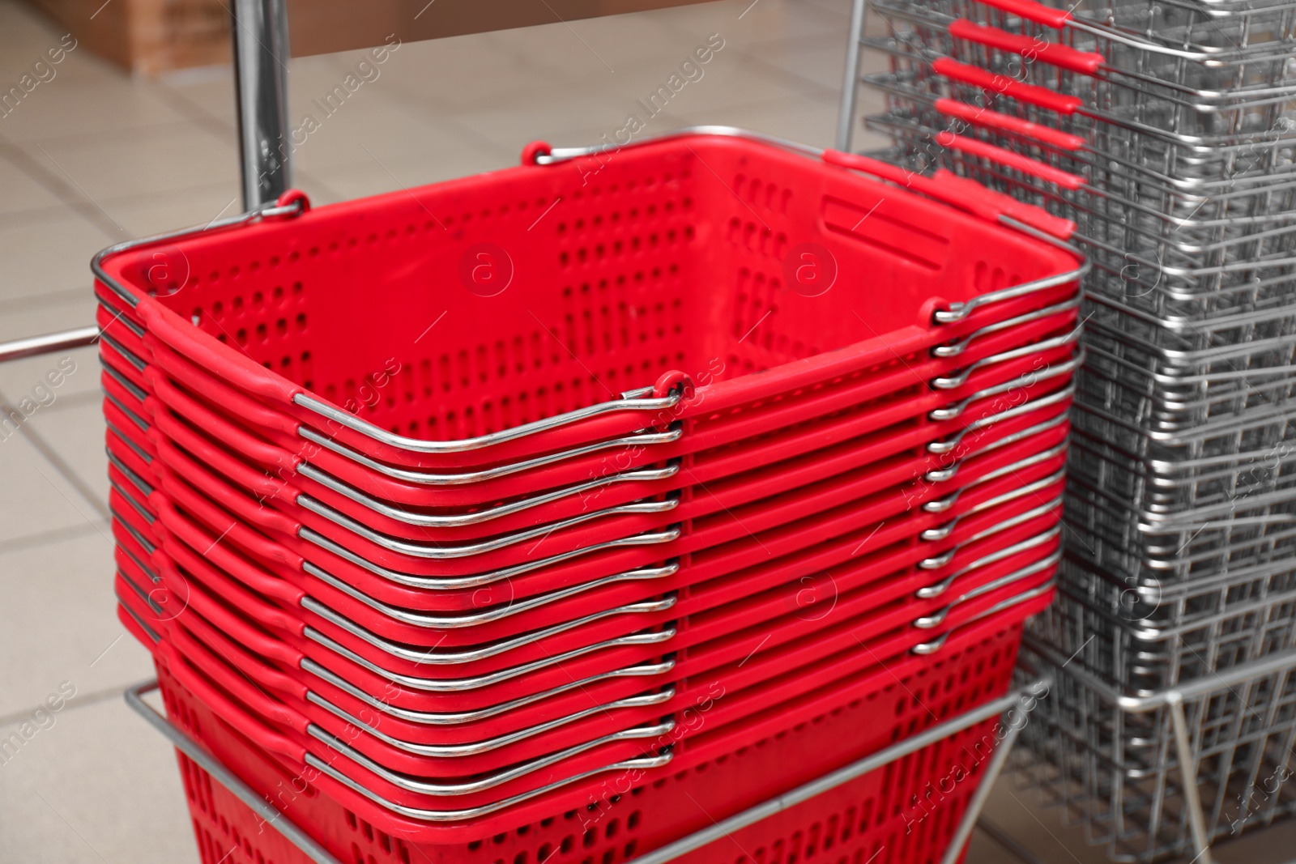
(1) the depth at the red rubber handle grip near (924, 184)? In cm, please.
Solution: 124.4 cm.
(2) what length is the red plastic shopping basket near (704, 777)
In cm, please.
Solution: 38.0 cm.
